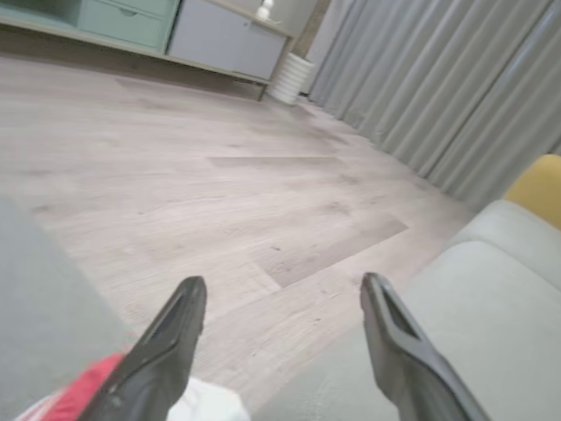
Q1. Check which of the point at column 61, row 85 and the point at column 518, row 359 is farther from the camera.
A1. The point at column 61, row 85

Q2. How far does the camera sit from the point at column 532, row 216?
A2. ~197cm

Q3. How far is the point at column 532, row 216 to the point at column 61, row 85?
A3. ~229cm

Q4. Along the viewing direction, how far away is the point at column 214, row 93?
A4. ~259cm

